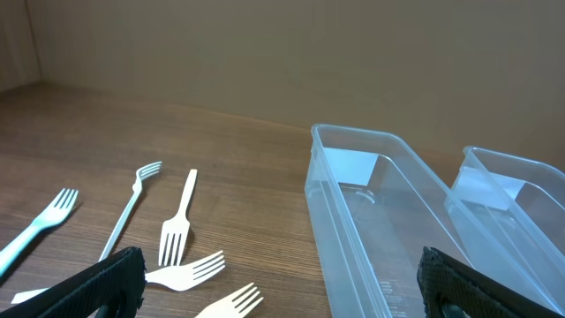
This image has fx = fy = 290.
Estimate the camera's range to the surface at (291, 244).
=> 0.330 meters
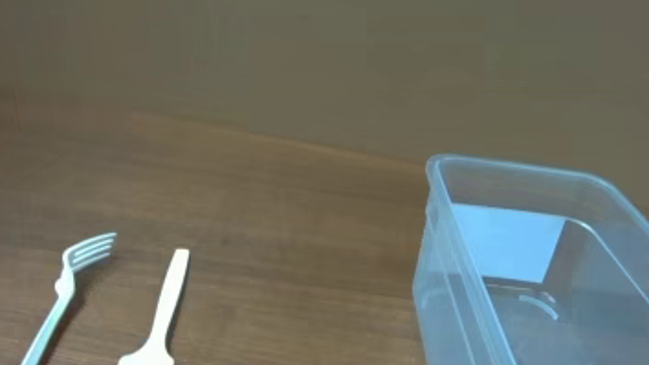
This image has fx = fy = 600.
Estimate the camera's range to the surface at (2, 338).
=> 0.332 meters
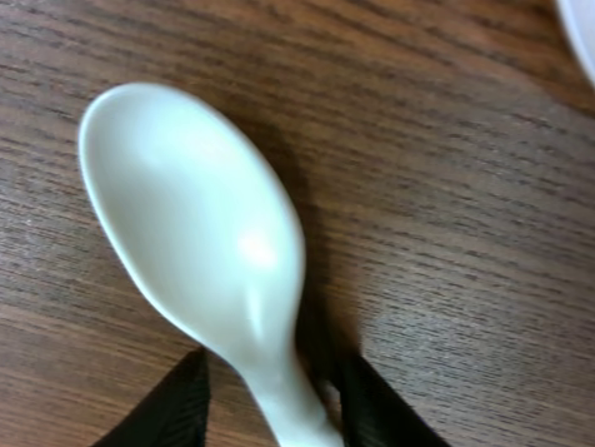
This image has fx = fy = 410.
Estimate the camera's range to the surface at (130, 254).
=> 0.073 meters
